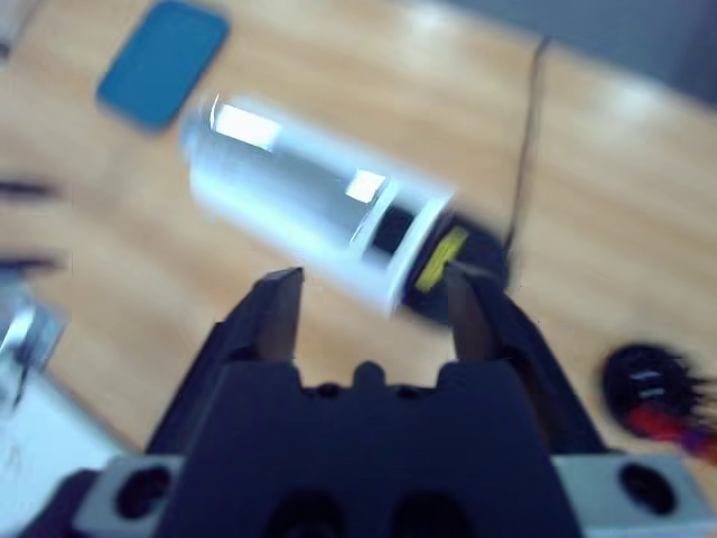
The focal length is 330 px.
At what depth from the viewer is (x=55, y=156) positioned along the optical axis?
0.558 meters

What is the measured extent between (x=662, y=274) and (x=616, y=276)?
5.1 cm

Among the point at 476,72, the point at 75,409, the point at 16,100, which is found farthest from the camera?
the point at 16,100

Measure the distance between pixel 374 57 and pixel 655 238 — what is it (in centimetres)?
43.9

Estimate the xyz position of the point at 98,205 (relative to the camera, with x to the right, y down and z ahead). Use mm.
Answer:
(-436, -129, 532)

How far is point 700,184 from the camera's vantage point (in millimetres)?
388

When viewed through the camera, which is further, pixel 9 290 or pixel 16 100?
pixel 16 100

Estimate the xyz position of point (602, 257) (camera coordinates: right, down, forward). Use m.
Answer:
(0.282, -0.034, 0.399)

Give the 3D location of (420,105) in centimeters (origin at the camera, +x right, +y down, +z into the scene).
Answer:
(7.3, -24.8, 46.0)

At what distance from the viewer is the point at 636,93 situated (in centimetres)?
41.2

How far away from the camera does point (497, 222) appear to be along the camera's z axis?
0.425 m

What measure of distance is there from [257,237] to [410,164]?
239mm

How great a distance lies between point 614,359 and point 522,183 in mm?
236

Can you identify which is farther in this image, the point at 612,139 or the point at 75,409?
the point at 75,409

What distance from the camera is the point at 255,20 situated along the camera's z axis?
52.0 cm

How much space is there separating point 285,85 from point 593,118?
1.402ft

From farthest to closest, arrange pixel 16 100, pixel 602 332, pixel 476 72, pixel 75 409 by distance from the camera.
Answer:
pixel 16 100
pixel 75 409
pixel 476 72
pixel 602 332

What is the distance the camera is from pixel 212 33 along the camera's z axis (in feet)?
1.730

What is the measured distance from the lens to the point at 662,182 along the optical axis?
0.396m

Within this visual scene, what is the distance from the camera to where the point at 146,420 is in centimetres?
48.2

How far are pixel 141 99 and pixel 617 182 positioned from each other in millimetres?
712

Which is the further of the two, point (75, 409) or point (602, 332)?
point (75, 409)

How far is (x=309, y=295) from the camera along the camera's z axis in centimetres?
45.8
